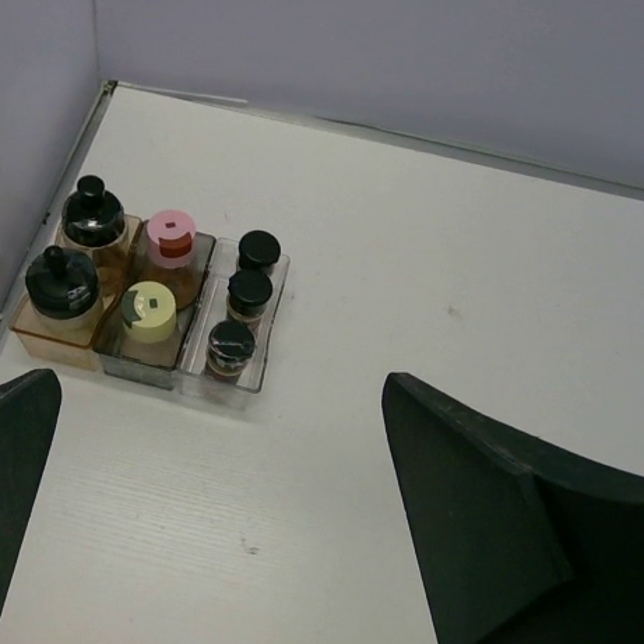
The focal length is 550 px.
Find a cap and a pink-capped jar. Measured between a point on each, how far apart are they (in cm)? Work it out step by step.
Cap: at (150, 302), depth ≈ 47.8 cm
Pink-capped jar: at (171, 266), depth ≈ 52.8 cm
Difference in the image plane ≈ 3.8 cm
Depth difference = 52.8 - 47.8 = 5.0 cm
Straight-line distance = sqrt(difference in the image plane^2 + depth difference^2) = sqrt(3.8^2 + 5.0^2) = 6.3 cm
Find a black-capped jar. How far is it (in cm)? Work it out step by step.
Pixel: (229, 340)
Edge pixels: (207, 344), (251, 358)
Size in the image = sqrt((251 - 207)^2 + (358 - 344)^2) = 46 px
Actual size ≈ 4.0 cm
Depth = focal length * actual size / size in the image = 550 * 4.0 / 46 = 47.8 cm
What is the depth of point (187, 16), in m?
0.692
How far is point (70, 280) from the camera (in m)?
0.472
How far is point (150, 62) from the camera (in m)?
0.759
